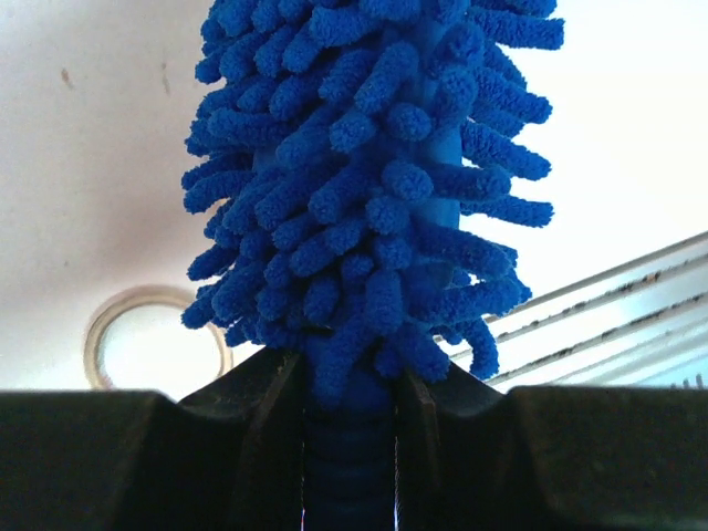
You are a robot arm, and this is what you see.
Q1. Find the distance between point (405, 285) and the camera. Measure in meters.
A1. About 0.093 m

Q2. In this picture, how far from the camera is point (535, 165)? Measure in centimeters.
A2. About 10.0 cm

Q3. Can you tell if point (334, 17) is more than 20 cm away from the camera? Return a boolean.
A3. False

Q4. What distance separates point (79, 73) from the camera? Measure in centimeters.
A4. About 25.3 cm

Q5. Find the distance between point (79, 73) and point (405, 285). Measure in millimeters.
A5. About 264 mm

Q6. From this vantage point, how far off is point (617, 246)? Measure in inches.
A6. About 12.3 in

